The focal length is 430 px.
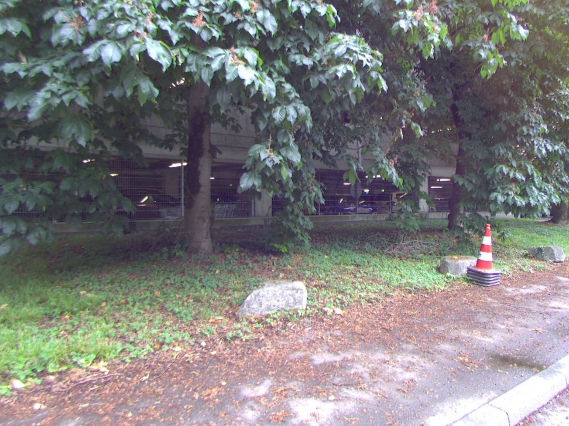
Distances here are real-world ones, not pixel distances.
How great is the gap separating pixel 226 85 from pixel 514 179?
22.7 feet

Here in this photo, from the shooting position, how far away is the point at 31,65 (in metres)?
3.51

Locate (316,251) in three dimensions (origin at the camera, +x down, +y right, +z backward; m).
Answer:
(0.71, 0.61, -8.20)

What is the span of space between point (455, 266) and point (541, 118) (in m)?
4.46

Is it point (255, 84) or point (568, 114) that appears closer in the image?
point (255, 84)

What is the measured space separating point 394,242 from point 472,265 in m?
2.49

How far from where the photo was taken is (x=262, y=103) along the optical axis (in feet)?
11.9

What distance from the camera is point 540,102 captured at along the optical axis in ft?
27.5

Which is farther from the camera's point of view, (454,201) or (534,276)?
(454,201)

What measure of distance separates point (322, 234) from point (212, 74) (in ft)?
26.8

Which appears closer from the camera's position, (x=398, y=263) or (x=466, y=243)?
(x=398, y=263)

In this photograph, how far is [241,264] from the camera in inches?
266

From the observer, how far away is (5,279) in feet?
17.5

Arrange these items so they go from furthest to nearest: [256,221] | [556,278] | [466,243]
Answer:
[256,221], [466,243], [556,278]

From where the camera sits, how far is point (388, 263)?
7.67m

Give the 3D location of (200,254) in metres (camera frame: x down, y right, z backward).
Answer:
(0.63, -1.30, -6.99)

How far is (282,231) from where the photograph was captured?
25.6 ft

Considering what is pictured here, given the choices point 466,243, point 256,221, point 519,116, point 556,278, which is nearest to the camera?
point 556,278

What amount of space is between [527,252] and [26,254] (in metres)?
9.96

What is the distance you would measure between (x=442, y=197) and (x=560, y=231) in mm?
5258

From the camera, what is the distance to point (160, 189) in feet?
37.8

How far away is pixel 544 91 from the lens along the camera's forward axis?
9.06m

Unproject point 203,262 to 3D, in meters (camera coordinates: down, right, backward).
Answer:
(0.72, -1.20, -6.67)
